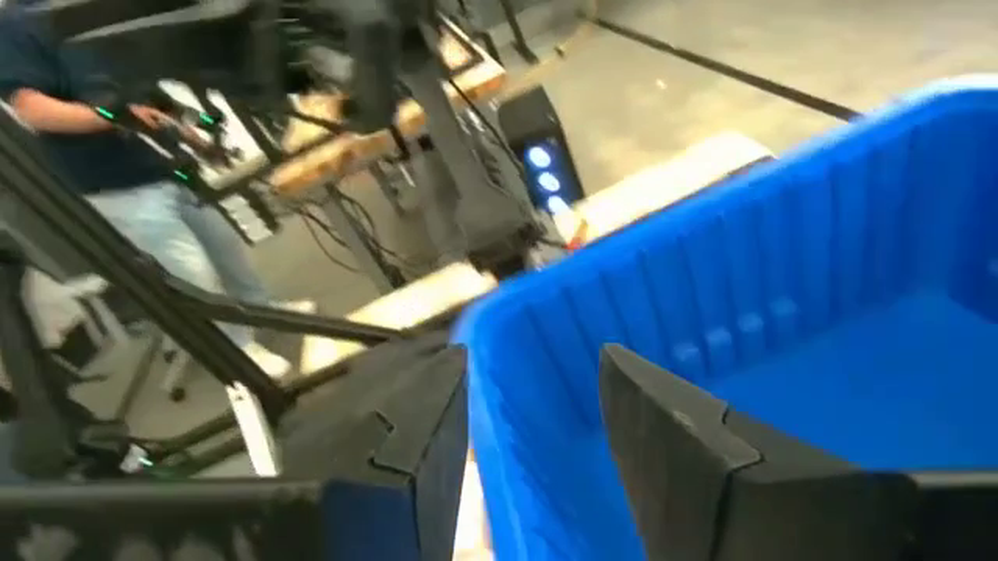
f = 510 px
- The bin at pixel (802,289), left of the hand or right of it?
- right
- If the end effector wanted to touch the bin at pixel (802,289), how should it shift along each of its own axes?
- right 26.1 centimetres, down 11.1 centimetres, forward 32.2 centimetres
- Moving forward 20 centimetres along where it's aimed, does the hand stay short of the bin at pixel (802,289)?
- yep
